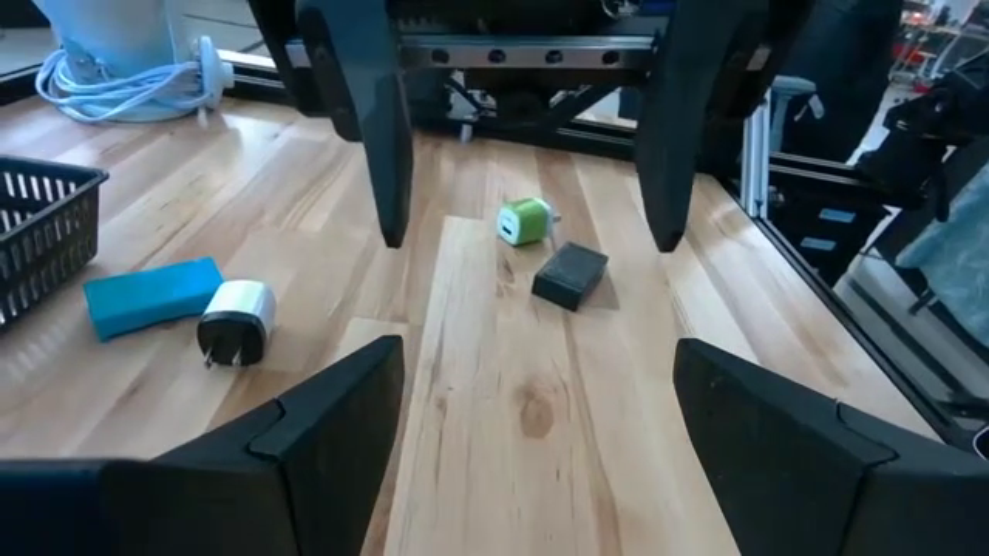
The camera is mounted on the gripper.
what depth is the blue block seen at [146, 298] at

Around 26 cm

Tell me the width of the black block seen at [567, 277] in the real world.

Around 4 cm

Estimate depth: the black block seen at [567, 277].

Around 35 cm

